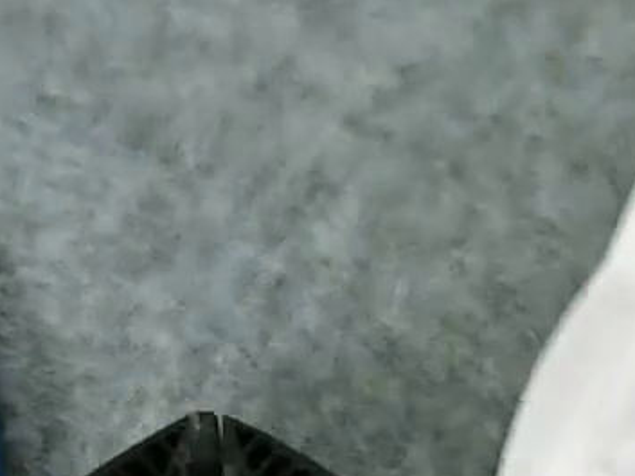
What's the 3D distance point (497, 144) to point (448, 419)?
1.9 in
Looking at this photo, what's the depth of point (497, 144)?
5.5 in
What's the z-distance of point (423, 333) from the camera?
5.5 in
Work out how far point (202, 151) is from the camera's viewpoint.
5.4 in
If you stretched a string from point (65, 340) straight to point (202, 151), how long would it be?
1.6 in
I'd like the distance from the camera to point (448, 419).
5.6 in
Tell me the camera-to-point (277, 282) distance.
5.5 in
